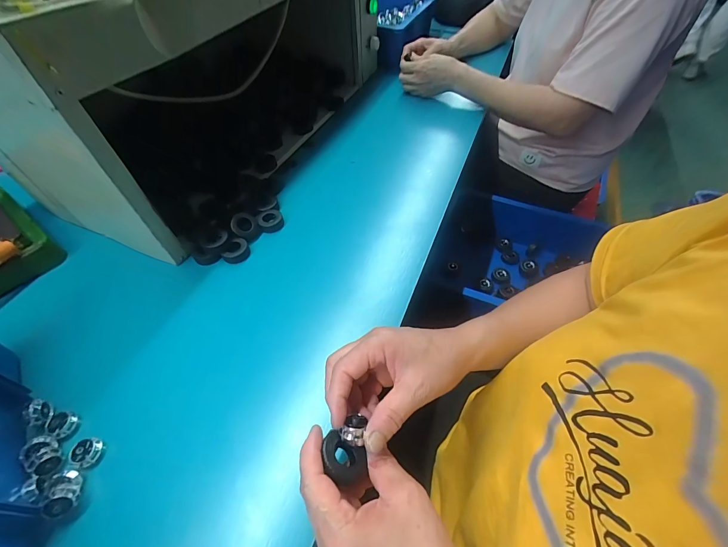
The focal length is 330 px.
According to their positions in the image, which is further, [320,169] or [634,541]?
[320,169]

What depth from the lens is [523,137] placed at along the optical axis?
30.06 inches

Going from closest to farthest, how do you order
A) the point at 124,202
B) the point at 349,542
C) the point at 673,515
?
the point at 673,515
the point at 349,542
the point at 124,202

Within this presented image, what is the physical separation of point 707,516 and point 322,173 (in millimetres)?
672

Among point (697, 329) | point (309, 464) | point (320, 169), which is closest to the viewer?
point (697, 329)

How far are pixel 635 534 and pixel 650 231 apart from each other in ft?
0.817

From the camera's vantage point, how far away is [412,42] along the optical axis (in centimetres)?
74.9

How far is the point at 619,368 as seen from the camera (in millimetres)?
198

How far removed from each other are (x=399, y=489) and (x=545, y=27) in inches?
31.74

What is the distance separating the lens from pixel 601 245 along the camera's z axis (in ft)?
1.102

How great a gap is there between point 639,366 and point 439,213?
0.620 m

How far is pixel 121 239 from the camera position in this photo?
0.515m

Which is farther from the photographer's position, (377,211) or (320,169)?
(377,211)

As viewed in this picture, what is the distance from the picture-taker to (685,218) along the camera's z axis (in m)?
0.278

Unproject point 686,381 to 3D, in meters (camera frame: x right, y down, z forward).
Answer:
(0.160, 0.053, 0.165)

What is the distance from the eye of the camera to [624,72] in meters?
0.542

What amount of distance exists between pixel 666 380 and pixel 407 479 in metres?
0.165

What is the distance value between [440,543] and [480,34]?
3.390 feet

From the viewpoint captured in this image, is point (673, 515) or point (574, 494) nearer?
point (673, 515)

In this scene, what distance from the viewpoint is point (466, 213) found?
31.20 inches

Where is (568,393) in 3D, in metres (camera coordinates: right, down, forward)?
(0.133, 0.078, 0.218)

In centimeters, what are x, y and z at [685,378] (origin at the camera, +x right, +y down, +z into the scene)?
(16.0, 5.2, 16.7)

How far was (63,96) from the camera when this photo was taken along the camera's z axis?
305mm
